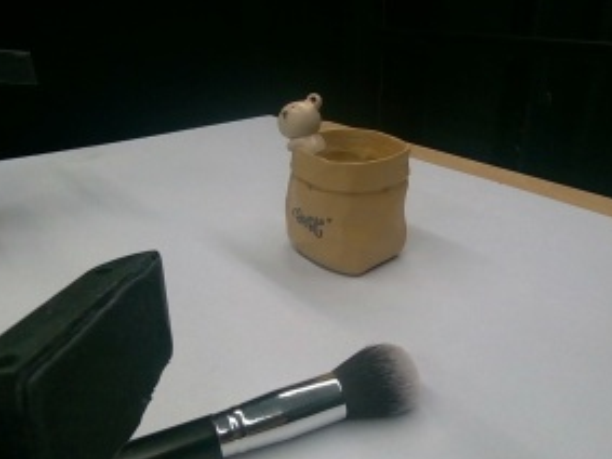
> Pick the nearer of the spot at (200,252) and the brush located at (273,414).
the brush located at (273,414)
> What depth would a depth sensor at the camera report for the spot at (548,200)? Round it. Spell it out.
sixteen inches
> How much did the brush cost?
I can't tell the brush's price from a photo.
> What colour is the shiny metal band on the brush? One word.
Silver
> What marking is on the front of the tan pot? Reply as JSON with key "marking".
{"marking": "dark lettering"}
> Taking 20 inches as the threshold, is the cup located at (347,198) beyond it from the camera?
nope
